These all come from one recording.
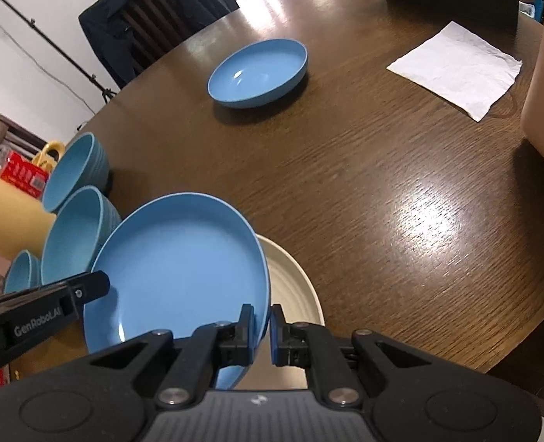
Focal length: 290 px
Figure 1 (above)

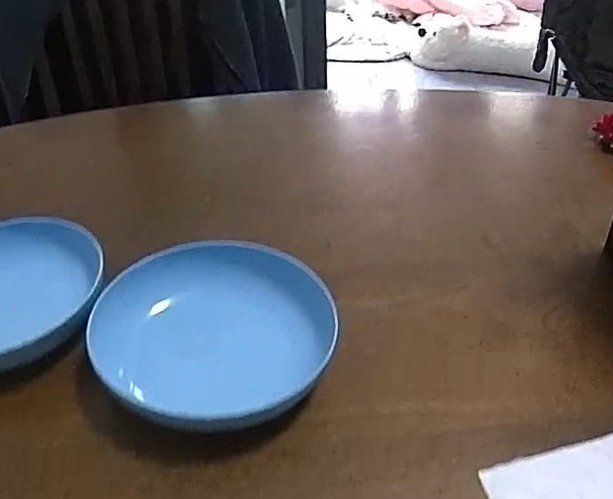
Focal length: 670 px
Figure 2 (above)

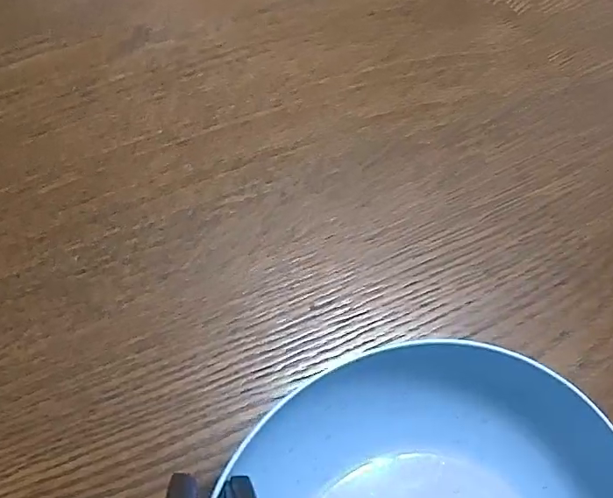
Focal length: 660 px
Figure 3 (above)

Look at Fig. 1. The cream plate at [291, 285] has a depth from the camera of 228 mm.
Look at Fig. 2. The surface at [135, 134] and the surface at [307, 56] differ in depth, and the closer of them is the surface at [135, 134].
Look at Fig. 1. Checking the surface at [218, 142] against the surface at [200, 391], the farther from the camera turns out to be the surface at [218, 142].
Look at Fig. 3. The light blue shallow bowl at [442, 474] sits 188 mm from the camera.
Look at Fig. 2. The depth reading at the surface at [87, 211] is 521 mm.
